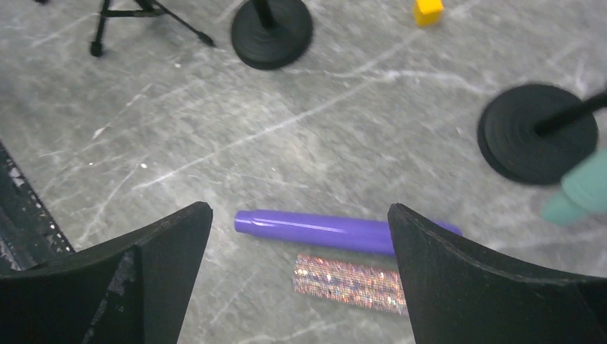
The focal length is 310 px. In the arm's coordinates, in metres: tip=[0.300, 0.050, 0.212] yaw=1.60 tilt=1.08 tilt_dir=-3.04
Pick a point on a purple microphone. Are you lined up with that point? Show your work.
Purple microphone: at (353, 234)
Going straight down, the gripper lands at: (329, 224)
Error right in the picture: about 0.025 m
Error up in the picture: about -0.011 m
Picture right, in the arm's axes = (cos(yaw), sin(yaw)) = (cos(1.60), sin(1.60)) = (-0.029, 1.000)
Picture up, in the arm's axes = (-sin(yaw), cos(yaw)) = (-1.000, -0.029)
Move = error right * picture right + error up * picture up = 0.025 * (-0.029, 1.000) + (-0.011) * (-1.000, -0.029) = (0.010, 0.025) m
New position = tip + move = (0.300, 0.050) + (0.010, 0.025) = (0.310, 0.075) m
Length of the move = sqrt(0.010^2 + 0.025^2) = 0.027 m
Lined up (within 0.02 m)? 0.027 >= 0.02, so no
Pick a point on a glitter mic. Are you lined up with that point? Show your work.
Glitter mic: at (355, 284)
Going straight down, the gripper lands at: (329, 224)
Error right in the picture: about 0.025 m
Error up in the picture: about -0.058 m
Picture right, in the arm's axes = (cos(yaw), sin(yaw)) = (cos(1.60), sin(1.60)) = (-0.029, 1.000)
Picture up, in the arm's axes = (-sin(yaw), cos(yaw)) = (-1.000, -0.029)
Move = error right * picture right + error up * picture up = 0.025 * (-0.029, 1.000) + (-0.058) * (-1.000, -0.029) = (0.057, 0.027) m
New position = tip + move = (0.300, 0.050) + (0.057, 0.027) = (0.357, 0.077) m
Length of the move = sqrt(0.057^2 + 0.027^2) = 0.063 m
Lined up (within 0.02 m)? 0.063 >= 0.02, so no
